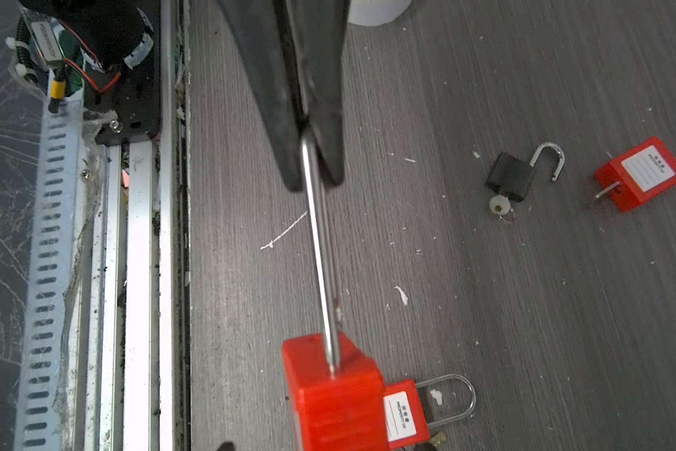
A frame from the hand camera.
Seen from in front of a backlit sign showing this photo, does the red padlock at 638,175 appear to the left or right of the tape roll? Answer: Right
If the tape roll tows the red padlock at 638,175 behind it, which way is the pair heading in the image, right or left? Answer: Left
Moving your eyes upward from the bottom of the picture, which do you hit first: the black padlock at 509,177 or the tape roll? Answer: The black padlock
